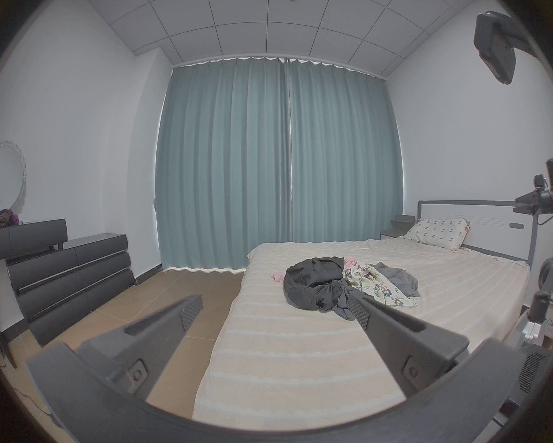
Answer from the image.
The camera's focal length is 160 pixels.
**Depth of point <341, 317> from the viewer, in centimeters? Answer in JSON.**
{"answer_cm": 44.3}

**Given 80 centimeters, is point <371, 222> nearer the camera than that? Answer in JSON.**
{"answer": false}

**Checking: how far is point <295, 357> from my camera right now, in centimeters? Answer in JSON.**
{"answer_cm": 30.7}

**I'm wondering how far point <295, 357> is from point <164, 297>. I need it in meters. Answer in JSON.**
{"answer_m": 1.395}

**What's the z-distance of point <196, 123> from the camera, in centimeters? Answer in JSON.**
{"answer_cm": 156.3}

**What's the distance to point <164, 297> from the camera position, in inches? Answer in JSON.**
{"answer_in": 44.4}

